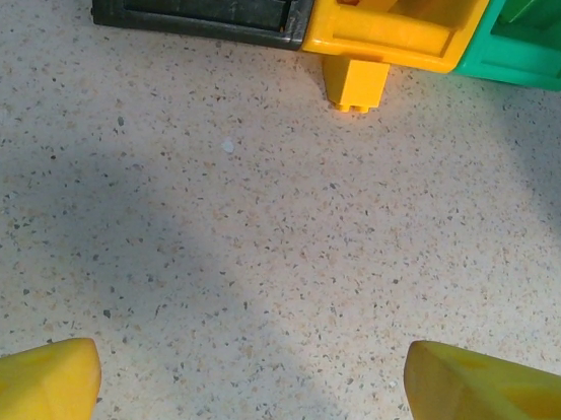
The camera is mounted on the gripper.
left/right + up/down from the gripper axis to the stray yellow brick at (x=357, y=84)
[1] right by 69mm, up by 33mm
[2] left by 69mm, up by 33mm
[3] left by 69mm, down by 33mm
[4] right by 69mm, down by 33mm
1
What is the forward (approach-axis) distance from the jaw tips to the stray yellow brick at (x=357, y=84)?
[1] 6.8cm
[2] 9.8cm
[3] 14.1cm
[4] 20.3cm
4
